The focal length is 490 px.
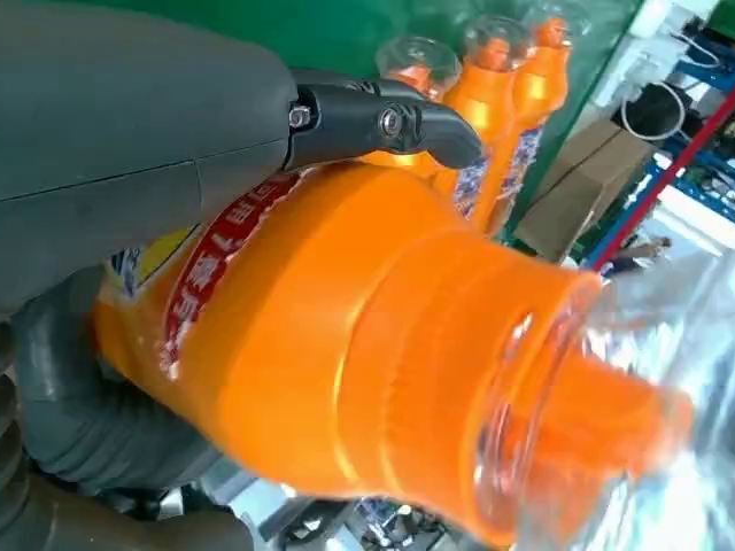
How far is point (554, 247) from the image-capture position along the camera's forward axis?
96.4 cm

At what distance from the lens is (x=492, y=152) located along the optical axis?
500 mm

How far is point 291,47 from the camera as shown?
0.994 ft

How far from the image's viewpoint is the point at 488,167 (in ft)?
1.712
